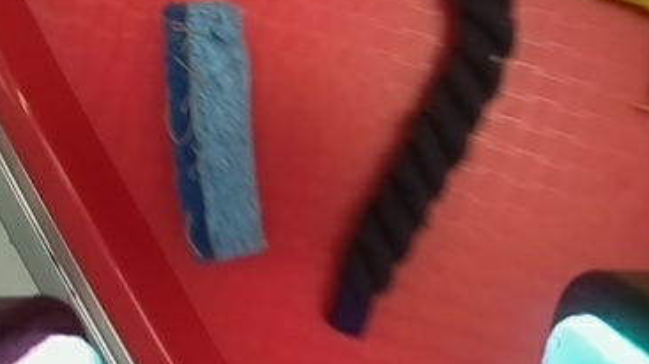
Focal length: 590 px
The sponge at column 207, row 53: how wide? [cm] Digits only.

2.1

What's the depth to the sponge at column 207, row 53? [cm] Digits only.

14.7

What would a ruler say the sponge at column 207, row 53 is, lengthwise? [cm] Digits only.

6.4

